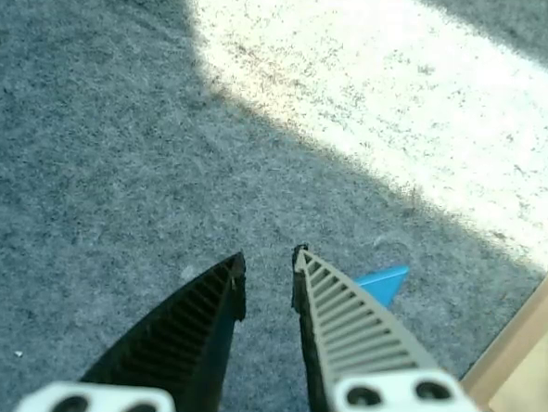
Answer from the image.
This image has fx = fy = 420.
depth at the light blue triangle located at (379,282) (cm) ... 17.2
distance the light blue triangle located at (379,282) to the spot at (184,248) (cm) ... 8.2
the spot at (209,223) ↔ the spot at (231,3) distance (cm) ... 9.3
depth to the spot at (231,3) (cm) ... 17.6
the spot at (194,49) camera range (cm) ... 17.4
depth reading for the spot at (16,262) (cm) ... 16.8
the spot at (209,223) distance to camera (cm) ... 17.5
